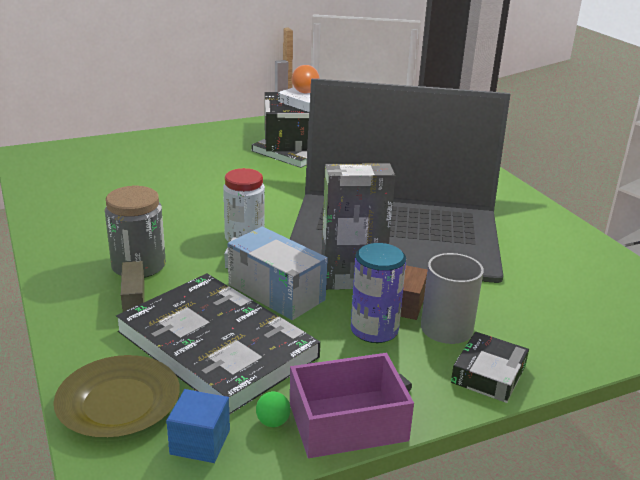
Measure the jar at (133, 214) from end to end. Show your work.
True span ≈ 11.2 cm
Endpoints: (131, 186), (137, 260)
Apparent span = √((137 - 131)² + (260 - 186)²) = 74 px
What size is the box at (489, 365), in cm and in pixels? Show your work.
True span ≈ 7.6 cm
Endpoints: (460, 355), (519, 376)
Apparent span = √((519 - 460)² + (376 - 355)²) = 63 px
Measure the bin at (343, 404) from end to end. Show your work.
True span ≈ 13.3 cm
Endpoints: (293, 413), (408, 393)
Apparent span = √((408 - 293)² + (413 - 393)²) = 117 px
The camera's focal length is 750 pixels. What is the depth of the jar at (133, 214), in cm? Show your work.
Distance = focal length × true span / apparent span = 750 × 11.2 / 74 = 113.5 cm
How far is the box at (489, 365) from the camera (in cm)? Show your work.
Distance = focal length × true span / apparent span = 750 × 7.6 / 63 = 90.5 cm
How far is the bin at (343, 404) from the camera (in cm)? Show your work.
Distance = focal length × true span / apparent span = 750 × 13.3 / 117 = 85.3 cm
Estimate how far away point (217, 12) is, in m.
3.537
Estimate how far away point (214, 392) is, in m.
0.886
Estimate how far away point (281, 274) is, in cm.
102.7
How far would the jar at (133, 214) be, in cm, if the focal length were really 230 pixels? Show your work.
Distance = focal length × true span / apparent span = 230 × 11.2 / 74 = 34.8 cm
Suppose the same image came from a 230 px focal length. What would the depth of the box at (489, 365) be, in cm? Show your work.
Distance = focal length × true span / apparent span = 230 × 7.6 / 63 = 27.7 cm
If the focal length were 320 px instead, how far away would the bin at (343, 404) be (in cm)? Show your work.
Distance = focal length × true span / apparent span = 320 × 13.3 / 117 = 36.4 cm
